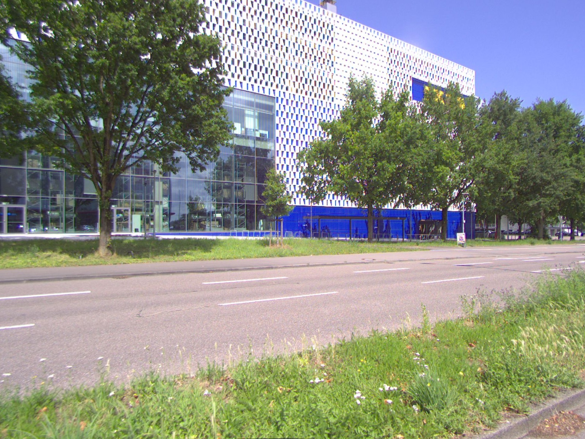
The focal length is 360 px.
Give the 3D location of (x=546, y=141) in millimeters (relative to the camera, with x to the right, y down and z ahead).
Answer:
(30369, -9019, 44522)

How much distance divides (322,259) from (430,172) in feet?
56.0

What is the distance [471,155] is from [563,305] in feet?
111

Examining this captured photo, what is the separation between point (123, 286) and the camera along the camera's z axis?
9.59 m

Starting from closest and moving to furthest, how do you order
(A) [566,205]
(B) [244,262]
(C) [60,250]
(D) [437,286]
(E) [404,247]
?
(D) [437,286] < (B) [244,262] < (C) [60,250] < (E) [404,247] < (A) [566,205]

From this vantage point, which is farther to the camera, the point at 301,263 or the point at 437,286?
the point at 301,263

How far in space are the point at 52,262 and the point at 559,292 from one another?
16.4m

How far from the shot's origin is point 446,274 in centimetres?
1155

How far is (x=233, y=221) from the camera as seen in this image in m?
39.2

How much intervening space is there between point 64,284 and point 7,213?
79.5 feet

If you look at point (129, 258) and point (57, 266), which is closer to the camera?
point (57, 266)

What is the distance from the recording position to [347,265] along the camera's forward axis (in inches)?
613

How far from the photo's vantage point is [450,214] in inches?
2462

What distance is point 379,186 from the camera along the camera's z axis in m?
31.3

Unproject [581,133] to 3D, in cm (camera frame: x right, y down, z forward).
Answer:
(3998, -1142, 5172)

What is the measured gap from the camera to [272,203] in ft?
74.8

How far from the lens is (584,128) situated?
169 ft

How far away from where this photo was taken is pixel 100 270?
12642mm

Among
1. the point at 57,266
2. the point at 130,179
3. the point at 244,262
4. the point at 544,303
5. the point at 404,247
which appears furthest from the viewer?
the point at 130,179

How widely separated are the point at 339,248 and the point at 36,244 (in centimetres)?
1683

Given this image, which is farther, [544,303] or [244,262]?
[244,262]

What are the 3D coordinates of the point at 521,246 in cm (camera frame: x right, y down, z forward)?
(1920, 217, 3111)

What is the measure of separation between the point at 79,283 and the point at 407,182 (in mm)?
27294
